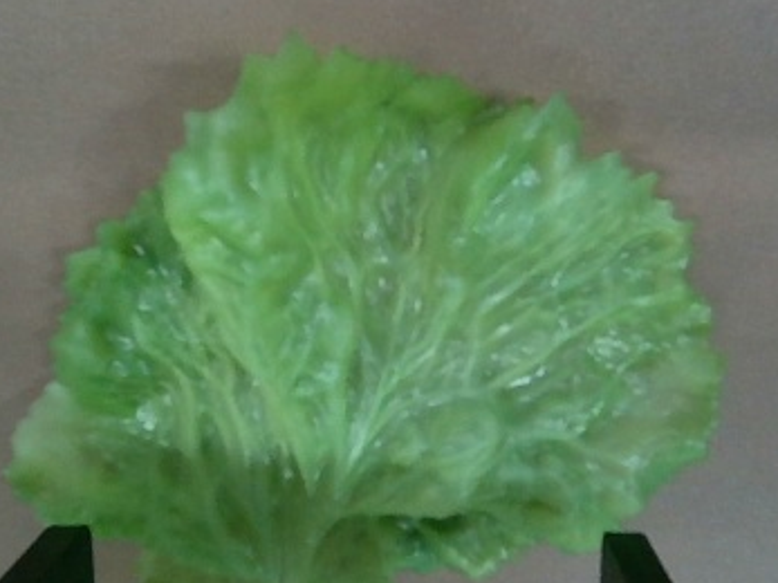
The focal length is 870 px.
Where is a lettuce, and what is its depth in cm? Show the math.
Position in the image: (393, 335)
Opposite edges: (108, 537), (617, 158)
Apparent size = sqrt((617 - 108)^2 + (537 - 158)^2) = 635 px
Physical size ≈ 11.2 cm
Distance from the camera = focal length * physical size / apparent size = 870 * 11.2 / 635 = 15.3 cm
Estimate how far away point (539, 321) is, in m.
0.150
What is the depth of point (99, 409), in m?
0.159
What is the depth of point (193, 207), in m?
0.130
